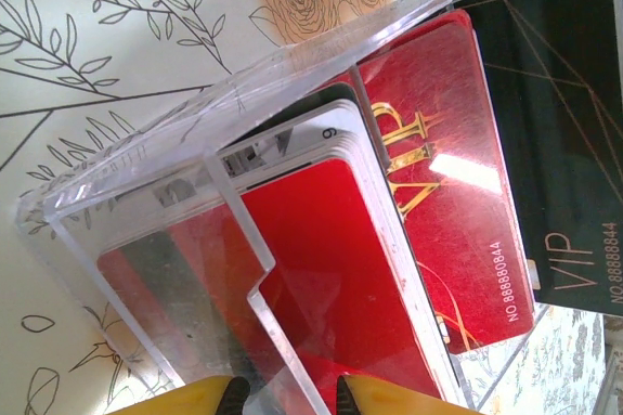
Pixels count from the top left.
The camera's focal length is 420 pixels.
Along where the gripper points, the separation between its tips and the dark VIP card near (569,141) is 20 mm.
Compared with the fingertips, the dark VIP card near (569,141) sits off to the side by 60 mm right.
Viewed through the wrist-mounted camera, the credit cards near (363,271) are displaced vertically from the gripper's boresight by 30 mm up.
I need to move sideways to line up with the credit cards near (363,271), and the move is 15 mm right.
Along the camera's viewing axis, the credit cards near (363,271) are 84 mm out.
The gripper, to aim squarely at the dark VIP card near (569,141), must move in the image up.
